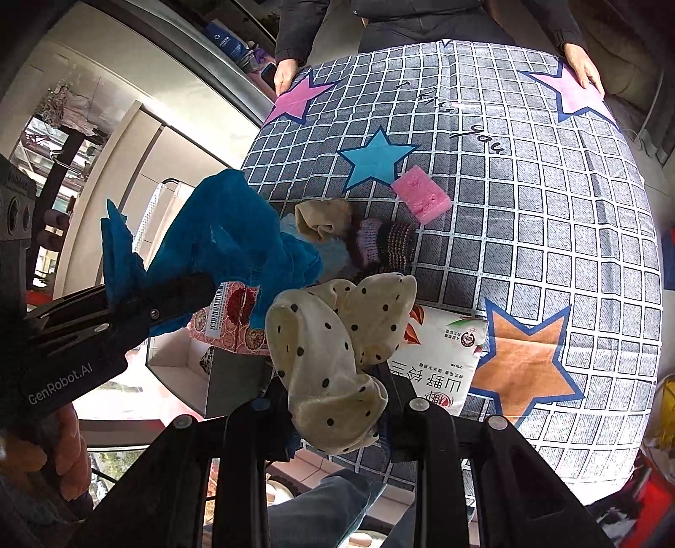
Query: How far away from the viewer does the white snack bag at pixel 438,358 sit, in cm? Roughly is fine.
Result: Around 20 cm
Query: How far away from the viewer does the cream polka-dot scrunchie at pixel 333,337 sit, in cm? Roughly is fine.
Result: Around 9 cm
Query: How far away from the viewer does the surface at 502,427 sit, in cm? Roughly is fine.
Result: Around 6 cm
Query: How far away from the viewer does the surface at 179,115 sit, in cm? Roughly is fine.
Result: Around 90 cm
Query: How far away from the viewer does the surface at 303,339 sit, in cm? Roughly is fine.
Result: Around 9 cm
